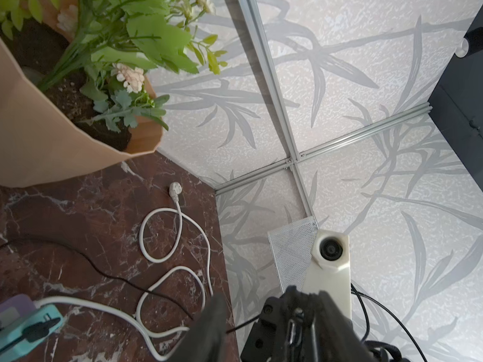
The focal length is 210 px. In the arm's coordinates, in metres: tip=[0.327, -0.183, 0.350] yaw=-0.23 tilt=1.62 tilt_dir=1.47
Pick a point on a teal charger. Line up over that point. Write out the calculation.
Teal charger: pixel (48, 312)
Where the gripper would land: left of the image
Offset right in the image ≈ 0.020 m
Offset up in the image ≈ 0.095 m
Image right, in the arm's axes = (cos(yaw), sin(yaw)) = (cos(-0.23), sin(-0.23)) = (0.974, -0.228)
Image up, in the arm's axes = (-sin(yaw), cos(yaw)) = (0.228, 0.974)
Move = offset right * image right + offset up * image up = 0.020 * (0.974, -0.228) + 0.095 * (0.228, 0.974) = (0.041, 0.088) m
Goal = tip + move = (0.327, -0.183) + (0.041, 0.088) = (0.368, -0.095) m
Distance to move = sqrt(0.041^2 + 0.088^2) = 0.097 m
Lined up before moving (within 0.02 m)? 0.097 >= 0.02, so no
